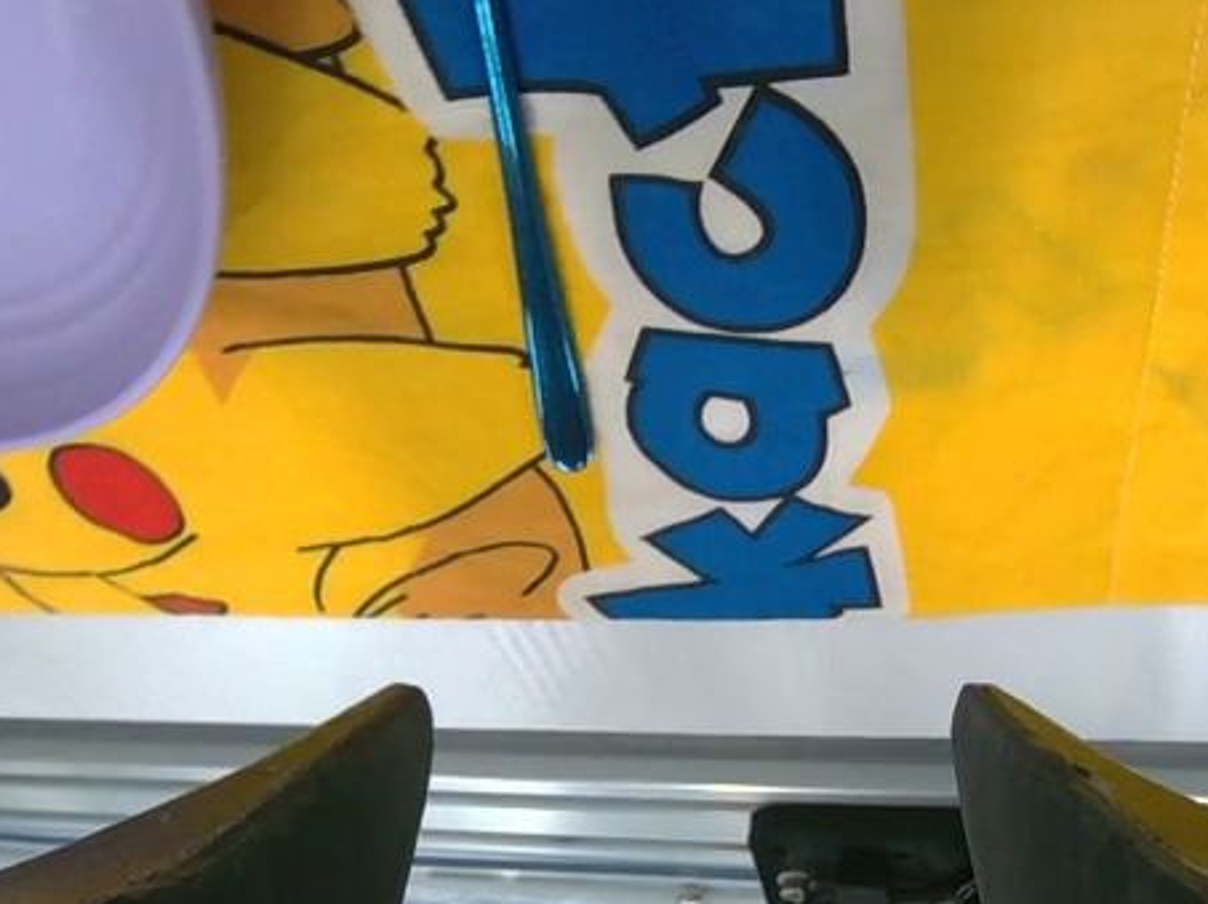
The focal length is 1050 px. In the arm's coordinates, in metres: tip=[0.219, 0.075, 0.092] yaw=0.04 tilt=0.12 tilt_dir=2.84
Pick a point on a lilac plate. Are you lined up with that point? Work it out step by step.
Lilac plate: at (41, 126)
Where the gripper would land: (741, 361)
Gap right in the picture: about -0.122 m
Gap up in the picture: about 0.041 m
Picture right, in the arm's axes = (cos(yaw), sin(yaw)) = (cos(0.04), sin(0.04)) = (0.999, 0.040)
Picture up, in the arm's axes = (-sin(yaw), cos(yaw)) = (-0.040, 0.999)
Move = gap right * picture right + gap up * picture up = -0.122 * (0.999, 0.040) + 0.041 * (-0.040, 0.999) = (-0.124, 0.036) m
Goal = tip + move = (0.219, 0.075) + (-0.124, 0.036) = (0.095, 0.111) m
Distance to move = sqrt((-0.124)^2 + 0.036^2) = 0.129 m
Lined up (within 0.02 m)? 0.129 >= 0.02, so no
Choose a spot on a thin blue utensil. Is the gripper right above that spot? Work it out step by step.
Thin blue utensil: at (558, 374)
Where the gripper would land: (741, 361)
Gap right in the picture: about -0.036 m
Gap up in the picture: about -0.007 m
Picture right, in the arm's axes = (cos(yaw), sin(yaw)) = (cos(0.04), sin(0.04)) = (0.999, 0.040)
Picture up, in the arm's axes = (-sin(yaw), cos(yaw)) = (-0.040, 0.999)
Move = gap right * picture right + gap up * picture up = -0.036 * (0.999, 0.040) + (-0.007) * (-0.040, 0.999) = (-0.036, -0.008) m
Goal = tip + move = (0.219, 0.075) + (-0.036, -0.008) = (0.183, 0.067) m
Distance to move = sqrt((-0.036)^2 + (-0.008)^2) = 0.037 m
Lined up (within 0.02 m)? 0.037 >= 0.02, so no
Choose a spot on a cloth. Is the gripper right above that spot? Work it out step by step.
Cloth: at (1001, 241)
Where the gripper would land: (741, 361)
Gap right in the picture: about 0.043 m
Gap up in the picture: about 0.031 m
Picture right, in the arm's axes = (cos(yaw), sin(yaw)) = (cos(0.04), sin(0.04)) = (0.999, 0.040)
Picture up, in the arm's axes = (-sin(yaw), cos(yaw)) = (-0.040, 0.999)
Move = gap right * picture right + gap up * picture up = 0.043 * (0.999, 0.040) + 0.031 * (-0.040, 0.999) = (0.042, 0.033) m
Goal = tip + move = (0.219, 0.075) + (0.042, 0.033) = (0.261, 0.108) m
Distance to move = sqrt(0.042^2 + 0.033^2) = 0.053 m
Lined up (within 0.02 m)? 0.053 >= 0.02, so no
